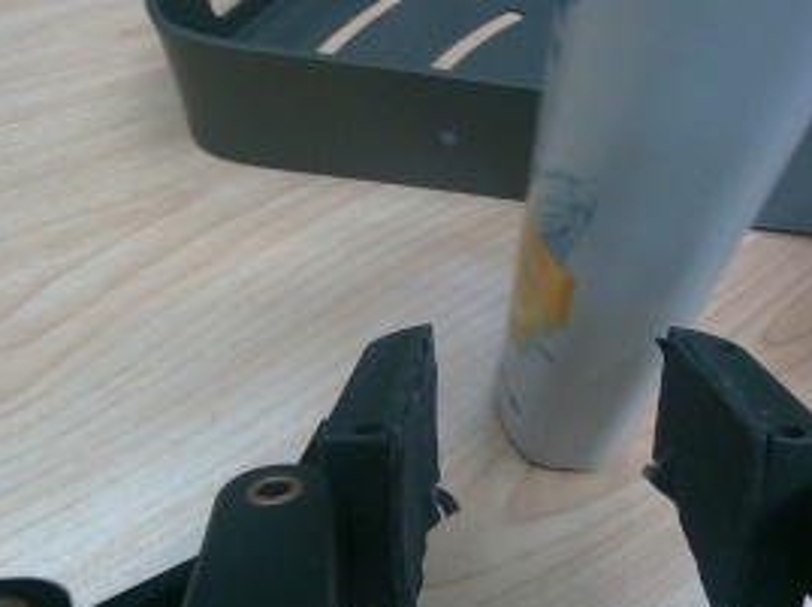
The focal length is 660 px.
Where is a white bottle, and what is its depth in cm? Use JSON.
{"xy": [686, 83], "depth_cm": 7.2}
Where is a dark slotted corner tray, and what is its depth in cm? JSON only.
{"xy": [354, 113], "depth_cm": 18.1}
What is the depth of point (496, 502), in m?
0.151
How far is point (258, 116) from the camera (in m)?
0.187
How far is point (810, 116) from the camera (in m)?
0.080
